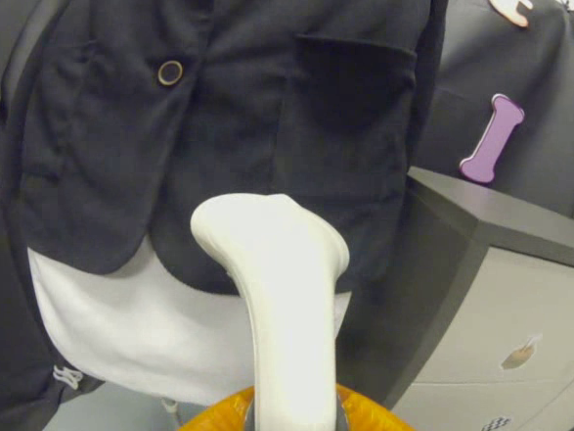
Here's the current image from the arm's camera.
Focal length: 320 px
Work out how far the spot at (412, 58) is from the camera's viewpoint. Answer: I'd say 20.5 centimeters.
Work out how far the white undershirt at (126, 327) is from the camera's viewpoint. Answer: I'd say 26.3 centimeters.
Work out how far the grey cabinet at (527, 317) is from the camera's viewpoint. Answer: I'd say 19.2 centimeters.
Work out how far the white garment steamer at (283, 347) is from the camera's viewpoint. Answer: I'd say 11.3 centimeters.
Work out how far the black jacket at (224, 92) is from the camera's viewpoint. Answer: I'd say 22.2 centimeters.
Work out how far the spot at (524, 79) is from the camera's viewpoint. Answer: I'd say 63.3 centimeters.
